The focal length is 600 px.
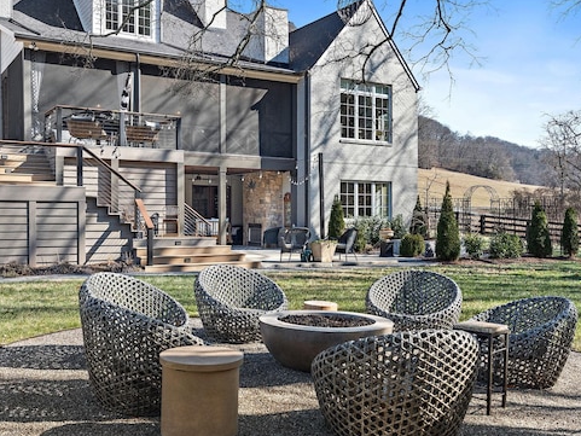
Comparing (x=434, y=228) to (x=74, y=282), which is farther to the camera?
(x=434, y=228)

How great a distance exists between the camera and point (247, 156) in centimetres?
1846

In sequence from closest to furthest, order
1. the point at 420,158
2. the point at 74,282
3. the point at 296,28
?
1. the point at 74,282
2. the point at 296,28
3. the point at 420,158

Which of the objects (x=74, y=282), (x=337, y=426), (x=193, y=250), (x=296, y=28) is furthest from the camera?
(x=296, y=28)

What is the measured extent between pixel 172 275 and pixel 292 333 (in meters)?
7.31

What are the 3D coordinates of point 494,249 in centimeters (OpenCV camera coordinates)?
(547, 84, 1628)

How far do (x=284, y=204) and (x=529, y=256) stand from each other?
7634mm

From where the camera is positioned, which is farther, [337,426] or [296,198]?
[296,198]

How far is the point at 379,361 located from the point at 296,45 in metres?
19.0

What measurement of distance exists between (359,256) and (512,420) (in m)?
12.8

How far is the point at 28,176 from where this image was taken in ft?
41.4

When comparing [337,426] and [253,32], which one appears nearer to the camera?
[337,426]

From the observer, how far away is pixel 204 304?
5.91m

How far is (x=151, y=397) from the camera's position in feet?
13.0

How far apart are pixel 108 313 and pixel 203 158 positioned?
14.0 metres

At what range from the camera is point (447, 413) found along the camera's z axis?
3403mm

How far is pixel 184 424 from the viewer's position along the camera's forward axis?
136 inches

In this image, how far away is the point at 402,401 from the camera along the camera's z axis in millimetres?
3314

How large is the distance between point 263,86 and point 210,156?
3117mm

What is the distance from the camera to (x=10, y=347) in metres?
5.85

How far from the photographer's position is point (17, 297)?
8.69 meters

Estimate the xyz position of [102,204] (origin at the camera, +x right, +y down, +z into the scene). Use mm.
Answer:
(-4279, -302, 13543)

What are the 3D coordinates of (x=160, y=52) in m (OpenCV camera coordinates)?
(-3.63, -4.60, 16.58)
